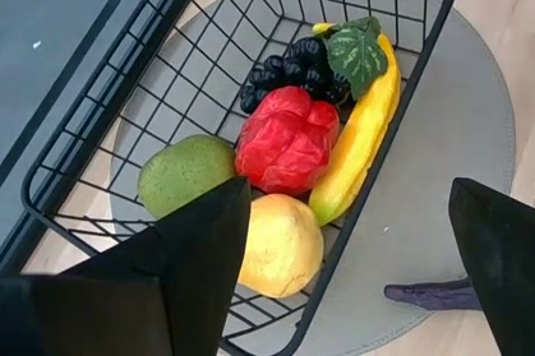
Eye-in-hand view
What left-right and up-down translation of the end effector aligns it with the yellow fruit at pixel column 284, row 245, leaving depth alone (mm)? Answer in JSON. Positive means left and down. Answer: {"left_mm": 28, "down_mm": 103}
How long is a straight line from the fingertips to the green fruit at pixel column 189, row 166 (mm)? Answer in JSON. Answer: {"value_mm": 229}
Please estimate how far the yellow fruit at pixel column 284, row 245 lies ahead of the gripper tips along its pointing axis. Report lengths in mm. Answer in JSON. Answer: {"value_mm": 125}
